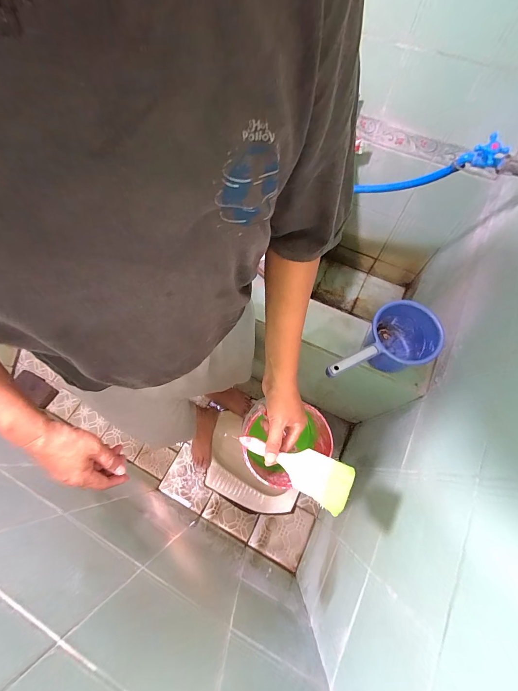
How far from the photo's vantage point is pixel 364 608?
0.549 meters

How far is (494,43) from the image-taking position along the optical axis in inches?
28.86

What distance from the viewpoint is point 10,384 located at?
0.382m

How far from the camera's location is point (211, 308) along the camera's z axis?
345mm

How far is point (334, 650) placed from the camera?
58.0 centimetres

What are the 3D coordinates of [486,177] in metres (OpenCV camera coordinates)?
(0.702, -0.520, 0.924)

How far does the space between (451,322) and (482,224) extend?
1.167 feet

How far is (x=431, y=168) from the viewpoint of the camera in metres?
1.046

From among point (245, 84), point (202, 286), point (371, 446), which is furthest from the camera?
point (371, 446)

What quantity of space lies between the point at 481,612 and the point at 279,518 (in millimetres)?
951

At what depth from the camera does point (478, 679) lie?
302 millimetres

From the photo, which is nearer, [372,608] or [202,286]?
[202,286]

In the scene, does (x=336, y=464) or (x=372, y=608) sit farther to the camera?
(x=372, y=608)

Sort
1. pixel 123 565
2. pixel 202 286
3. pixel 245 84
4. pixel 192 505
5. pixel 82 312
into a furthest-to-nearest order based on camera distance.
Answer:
pixel 192 505, pixel 123 565, pixel 202 286, pixel 82 312, pixel 245 84

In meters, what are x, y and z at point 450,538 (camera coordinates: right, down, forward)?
(0.266, 0.269, 0.412)

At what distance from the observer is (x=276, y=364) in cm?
45.2

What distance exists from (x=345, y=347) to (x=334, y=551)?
0.558 m

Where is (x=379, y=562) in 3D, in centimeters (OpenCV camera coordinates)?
(23.3, 42.1, 57.4)

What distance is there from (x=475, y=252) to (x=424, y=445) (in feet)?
1.901

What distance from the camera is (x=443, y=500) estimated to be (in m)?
0.472

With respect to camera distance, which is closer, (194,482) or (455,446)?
(455,446)

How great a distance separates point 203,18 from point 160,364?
1.022ft

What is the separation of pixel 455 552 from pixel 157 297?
48.5 cm
